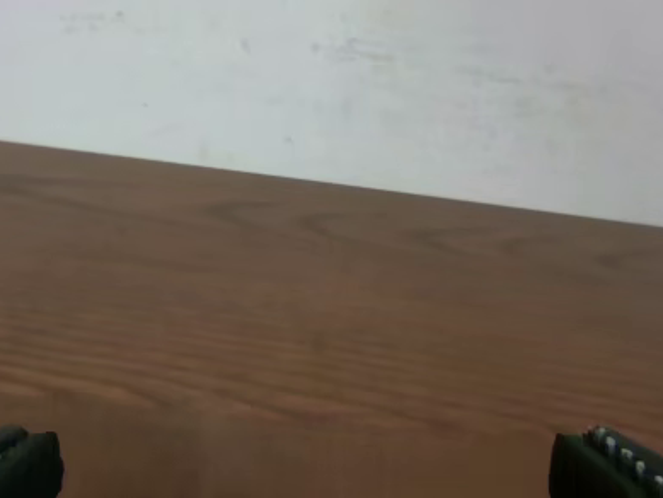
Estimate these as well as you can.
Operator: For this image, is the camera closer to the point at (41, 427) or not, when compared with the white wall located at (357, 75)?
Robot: yes
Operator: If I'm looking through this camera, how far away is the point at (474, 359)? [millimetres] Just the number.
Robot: 395
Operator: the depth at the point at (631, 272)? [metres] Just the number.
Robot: 0.557
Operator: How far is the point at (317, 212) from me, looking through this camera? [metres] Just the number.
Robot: 0.554
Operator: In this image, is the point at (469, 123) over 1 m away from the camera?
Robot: no
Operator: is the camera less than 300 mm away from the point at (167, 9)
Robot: no
